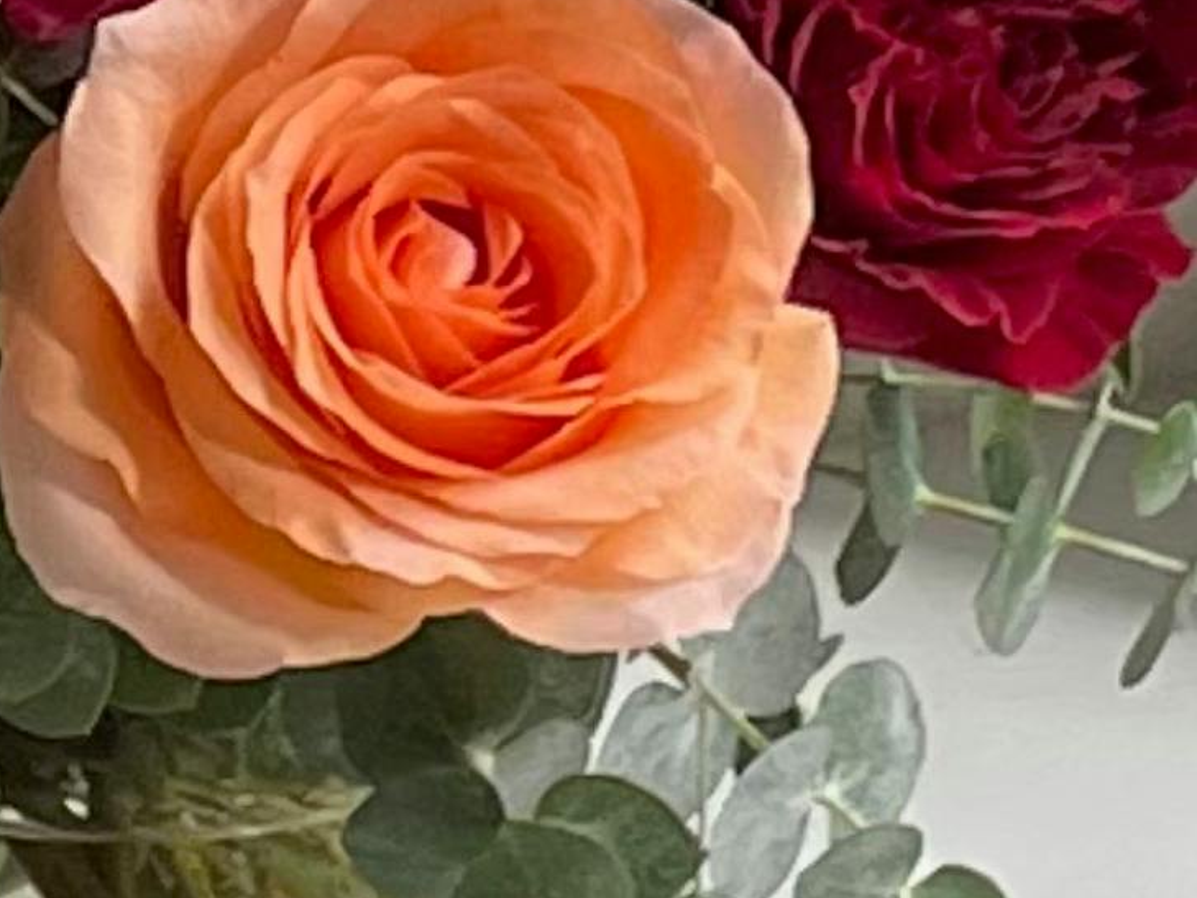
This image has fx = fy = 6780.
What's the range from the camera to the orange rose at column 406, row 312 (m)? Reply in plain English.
The distance between the lens and the orange rose at column 406, row 312 is 0.825 m.

